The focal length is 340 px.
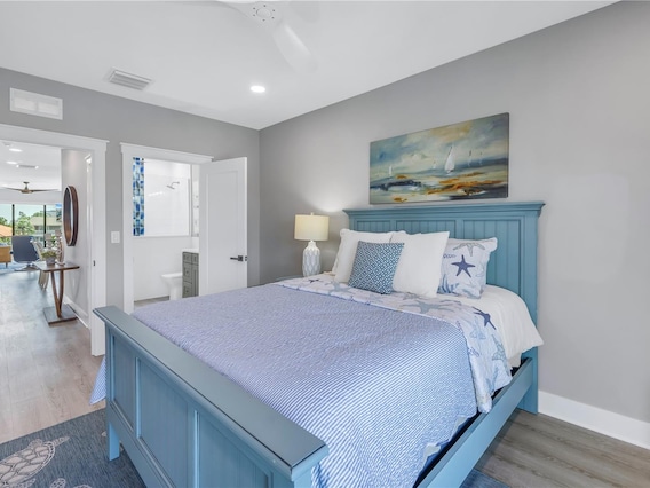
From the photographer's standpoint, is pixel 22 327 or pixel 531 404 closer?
pixel 531 404

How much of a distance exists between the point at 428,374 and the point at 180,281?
4749 mm

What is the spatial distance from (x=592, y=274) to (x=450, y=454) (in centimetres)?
155

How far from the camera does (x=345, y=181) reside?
3.53 metres

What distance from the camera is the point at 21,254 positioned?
347 inches

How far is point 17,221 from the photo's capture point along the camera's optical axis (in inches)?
422

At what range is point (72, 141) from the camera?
3.16 meters

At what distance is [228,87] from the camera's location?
3.19 metres

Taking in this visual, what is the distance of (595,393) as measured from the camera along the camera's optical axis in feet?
6.87

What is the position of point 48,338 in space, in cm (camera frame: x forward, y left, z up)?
(376, 306, -105)

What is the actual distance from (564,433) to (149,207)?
6.04 meters

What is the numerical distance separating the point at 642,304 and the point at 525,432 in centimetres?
103

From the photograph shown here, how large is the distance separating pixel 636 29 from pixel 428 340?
221cm

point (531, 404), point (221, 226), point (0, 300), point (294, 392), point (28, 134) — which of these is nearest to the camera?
point (294, 392)

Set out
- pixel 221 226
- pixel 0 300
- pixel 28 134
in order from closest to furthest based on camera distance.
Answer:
1. pixel 28 134
2. pixel 221 226
3. pixel 0 300

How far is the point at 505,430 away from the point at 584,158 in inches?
70.5

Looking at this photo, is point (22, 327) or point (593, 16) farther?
point (22, 327)

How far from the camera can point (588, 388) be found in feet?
6.95

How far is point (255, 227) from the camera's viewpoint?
15.1 feet

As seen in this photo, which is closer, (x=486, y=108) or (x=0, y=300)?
(x=486, y=108)

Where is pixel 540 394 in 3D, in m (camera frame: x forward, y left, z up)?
(2.31, -1.50, -1.05)

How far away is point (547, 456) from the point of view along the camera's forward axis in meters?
1.86

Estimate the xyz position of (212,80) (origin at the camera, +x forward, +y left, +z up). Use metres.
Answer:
(3.04, 1.02, 1.47)
